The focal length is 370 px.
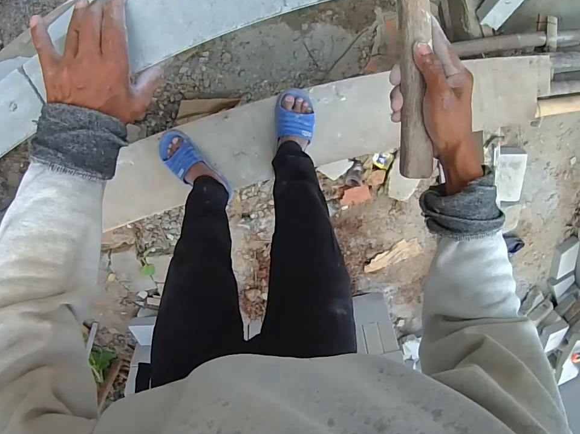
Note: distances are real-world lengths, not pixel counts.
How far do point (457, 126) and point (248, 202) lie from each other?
54.50 inches

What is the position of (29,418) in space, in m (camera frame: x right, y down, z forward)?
(-0.185, 0.140, 0.187)

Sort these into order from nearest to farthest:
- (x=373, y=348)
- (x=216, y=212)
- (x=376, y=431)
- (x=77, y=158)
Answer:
1. (x=376, y=431)
2. (x=77, y=158)
3. (x=216, y=212)
4. (x=373, y=348)

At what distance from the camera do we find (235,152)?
111.7 cm

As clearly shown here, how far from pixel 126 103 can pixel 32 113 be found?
0.413 ft

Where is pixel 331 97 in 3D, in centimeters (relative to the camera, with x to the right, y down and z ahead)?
(12.7, -35.9, 107.0)

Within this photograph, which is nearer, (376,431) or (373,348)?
(376,431)

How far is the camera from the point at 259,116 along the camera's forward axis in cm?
107.6

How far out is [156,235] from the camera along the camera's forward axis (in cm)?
171.2

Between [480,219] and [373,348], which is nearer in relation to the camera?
[480,219]

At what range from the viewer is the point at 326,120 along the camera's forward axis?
3.582 ft

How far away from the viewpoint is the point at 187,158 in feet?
3.511

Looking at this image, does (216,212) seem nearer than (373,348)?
Yes

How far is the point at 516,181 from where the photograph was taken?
162.1 centimetres

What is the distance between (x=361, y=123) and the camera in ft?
3.641

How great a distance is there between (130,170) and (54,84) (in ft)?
3.096

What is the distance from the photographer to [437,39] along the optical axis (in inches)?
13.37

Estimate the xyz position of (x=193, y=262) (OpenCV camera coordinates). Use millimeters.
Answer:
(-200, 94, 753)

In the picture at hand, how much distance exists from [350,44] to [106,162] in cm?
121.5

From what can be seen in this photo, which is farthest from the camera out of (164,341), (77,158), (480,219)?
(164,341)

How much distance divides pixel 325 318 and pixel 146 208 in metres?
0.853

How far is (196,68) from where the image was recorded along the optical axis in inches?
50.63

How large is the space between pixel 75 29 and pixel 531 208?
2.226 m
